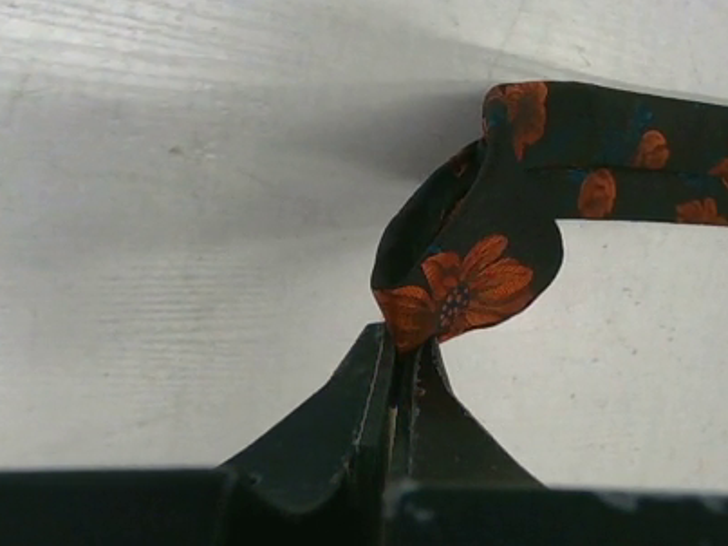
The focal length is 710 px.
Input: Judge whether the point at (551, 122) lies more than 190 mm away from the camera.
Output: yes
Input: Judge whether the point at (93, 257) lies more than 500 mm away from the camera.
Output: no
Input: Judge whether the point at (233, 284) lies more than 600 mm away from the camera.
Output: no
